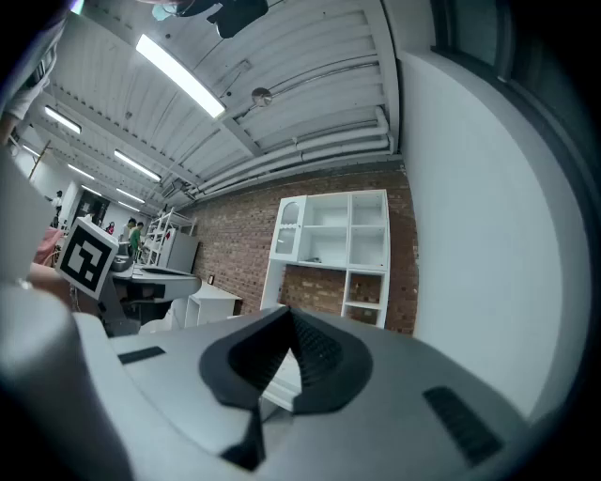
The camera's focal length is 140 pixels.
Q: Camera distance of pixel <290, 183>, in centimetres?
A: about 191.1 cm
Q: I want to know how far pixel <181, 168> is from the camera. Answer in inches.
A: about 88.7 in
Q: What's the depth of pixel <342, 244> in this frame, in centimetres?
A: about 127.9 cm
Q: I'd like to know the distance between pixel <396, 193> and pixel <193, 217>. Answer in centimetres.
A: about 400.1 cm
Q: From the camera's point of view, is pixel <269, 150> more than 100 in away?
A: no
